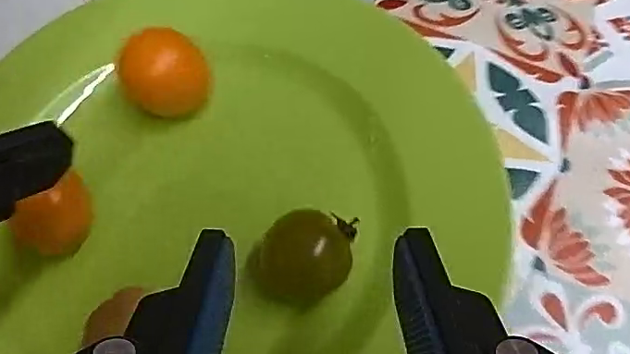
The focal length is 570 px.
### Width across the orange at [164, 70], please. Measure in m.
0.037m.

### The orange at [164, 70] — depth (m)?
0.204m.

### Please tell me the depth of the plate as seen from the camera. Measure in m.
0.217m.

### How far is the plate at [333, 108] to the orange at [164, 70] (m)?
0.065m.

